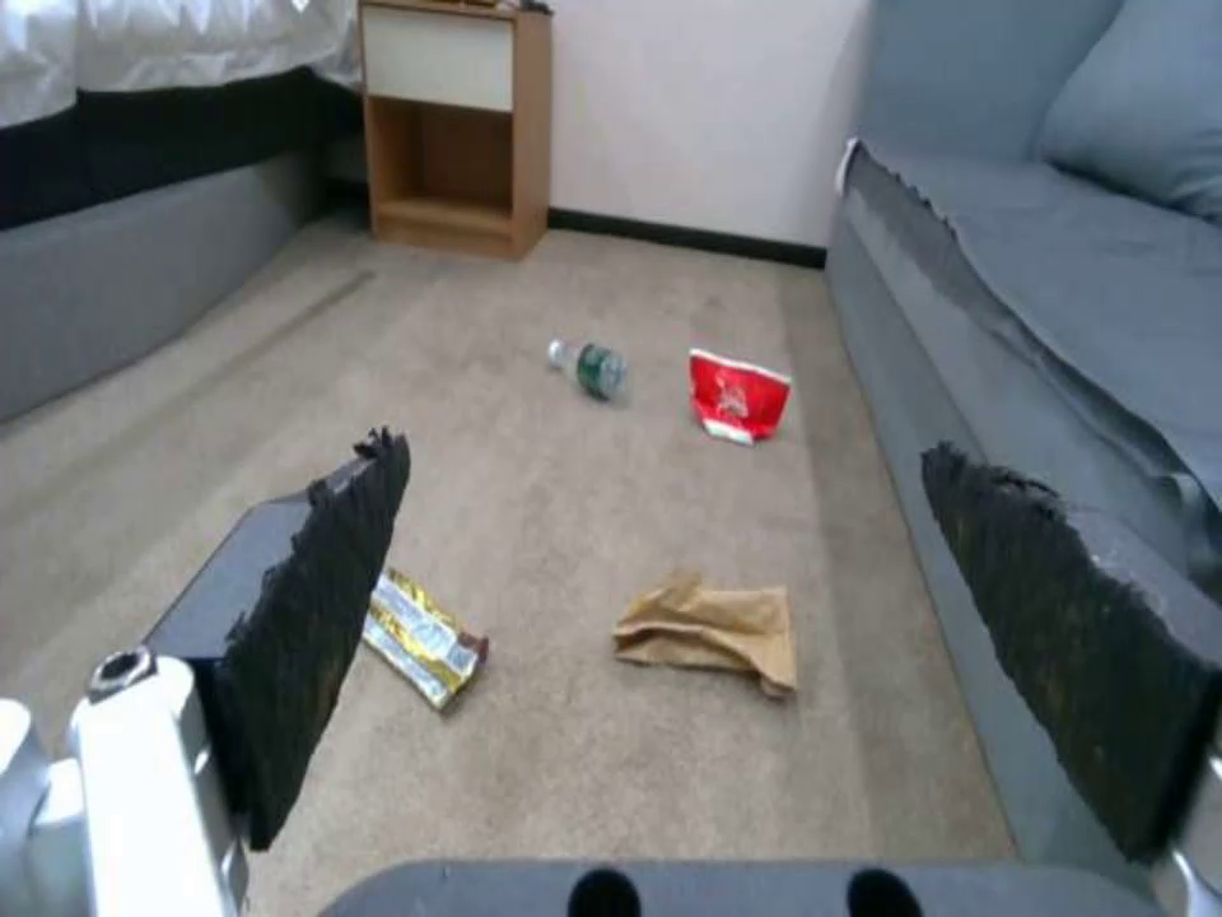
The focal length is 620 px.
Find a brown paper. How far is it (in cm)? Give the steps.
Position in the image: (689, 625)
Opposite edges: (630, 606), (793, 645)
Apparent size = √((793 - 630)² + (645 - 606)²) = 168 px
Actual size ≈ 16.3 cm
Distance = focal length · actual size / apparent size = 620 · 16.3 / 168 = 60.2 cm
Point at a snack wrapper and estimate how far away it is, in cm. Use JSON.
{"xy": [418, 638], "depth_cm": 62.3}
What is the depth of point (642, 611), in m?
0.618
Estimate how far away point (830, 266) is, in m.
1.600
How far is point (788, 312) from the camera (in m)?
1.479
